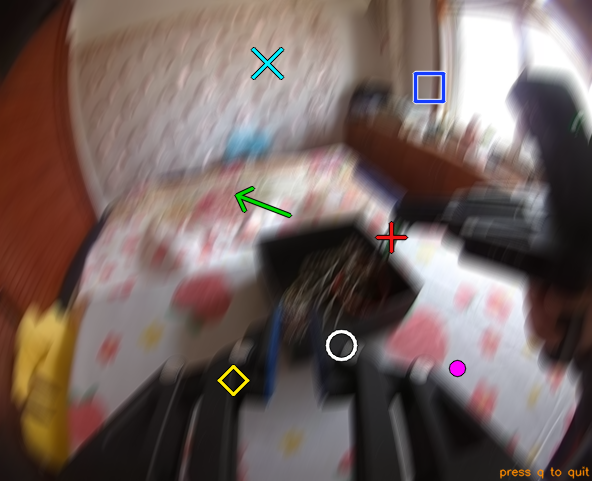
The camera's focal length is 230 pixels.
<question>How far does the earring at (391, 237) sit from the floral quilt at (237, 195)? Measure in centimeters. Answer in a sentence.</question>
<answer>distance from the floral quilt at (237, 195) to the earring at (391, 237) is roughly 98.3 cm</answer>
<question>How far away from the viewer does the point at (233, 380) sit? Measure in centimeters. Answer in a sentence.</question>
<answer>The distance between the lens and the point at (233, 380) is 6.0 cm.</answer>
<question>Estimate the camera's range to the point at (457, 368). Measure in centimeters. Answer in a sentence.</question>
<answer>Seen from the camera, the point at (457, 368) lies at a depth of 17.5 cm.</answer>
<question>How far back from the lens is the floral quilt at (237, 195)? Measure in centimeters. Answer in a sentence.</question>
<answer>The distance from the camera to the floral quilt at (237, 195) is 105.3 cm.</answer>
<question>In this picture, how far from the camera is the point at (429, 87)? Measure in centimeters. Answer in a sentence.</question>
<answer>Along the camera's viewing axis, the point at (429, 87) is 130.9 cm out.</answer>
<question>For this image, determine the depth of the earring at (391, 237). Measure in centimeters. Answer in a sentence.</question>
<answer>The z-distance from the camera to the earring at (391, 237) is 17.5 cm.</answer>
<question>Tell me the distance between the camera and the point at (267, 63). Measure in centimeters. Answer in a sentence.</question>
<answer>The point at (267, 63) sits 141.1 cm from the camera.</answer>
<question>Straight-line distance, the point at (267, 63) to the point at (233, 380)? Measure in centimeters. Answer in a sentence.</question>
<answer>The distance of the point at (267, 63) from the point at (233, 380) is about 210.8 cm.</answer>
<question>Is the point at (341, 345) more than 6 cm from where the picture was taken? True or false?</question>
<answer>true</answer>
